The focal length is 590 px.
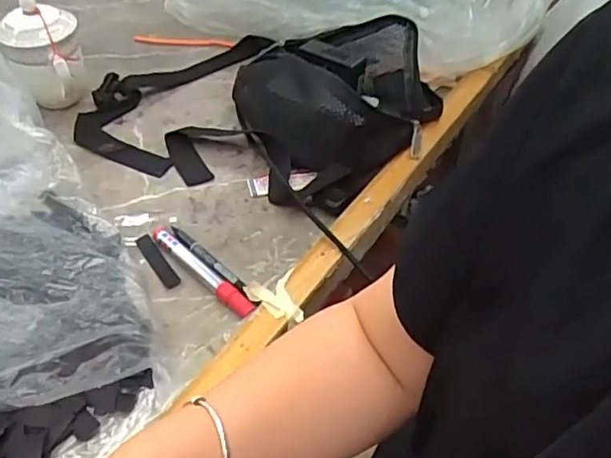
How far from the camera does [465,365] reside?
11.59 inches

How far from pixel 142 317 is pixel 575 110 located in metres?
0.36

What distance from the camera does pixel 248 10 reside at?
0.78 m

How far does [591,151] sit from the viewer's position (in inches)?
9.15

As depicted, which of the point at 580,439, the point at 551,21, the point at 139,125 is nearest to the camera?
the point at 580,439

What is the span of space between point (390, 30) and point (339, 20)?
65 millimetres

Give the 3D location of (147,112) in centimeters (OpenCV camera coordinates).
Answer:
(-19.3, -14.2, 72.9)

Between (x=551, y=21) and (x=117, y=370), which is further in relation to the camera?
(x=551, y=21)

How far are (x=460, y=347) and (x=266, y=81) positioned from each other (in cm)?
45.8

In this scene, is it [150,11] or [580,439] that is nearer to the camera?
[580,439]

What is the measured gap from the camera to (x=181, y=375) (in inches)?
18.45

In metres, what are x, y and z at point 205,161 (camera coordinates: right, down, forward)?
(-0.112, -0.076, 0.666)

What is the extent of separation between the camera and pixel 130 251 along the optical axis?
22.01 inches

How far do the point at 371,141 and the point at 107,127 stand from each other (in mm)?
310

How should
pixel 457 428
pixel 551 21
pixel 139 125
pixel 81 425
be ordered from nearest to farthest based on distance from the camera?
pixel 457 428 < pixel 81 425 < pixel 139 125 < pixel 551 21

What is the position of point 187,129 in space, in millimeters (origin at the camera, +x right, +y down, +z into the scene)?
(-137, -115, 690)

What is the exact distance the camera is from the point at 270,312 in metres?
0.50

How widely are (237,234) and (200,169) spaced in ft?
0.34

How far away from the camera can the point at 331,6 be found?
71.9cm

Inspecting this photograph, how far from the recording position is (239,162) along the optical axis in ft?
2.20

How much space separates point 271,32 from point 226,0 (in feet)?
0.23

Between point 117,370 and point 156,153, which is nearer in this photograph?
point 117,370

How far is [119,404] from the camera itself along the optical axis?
0.46 meters
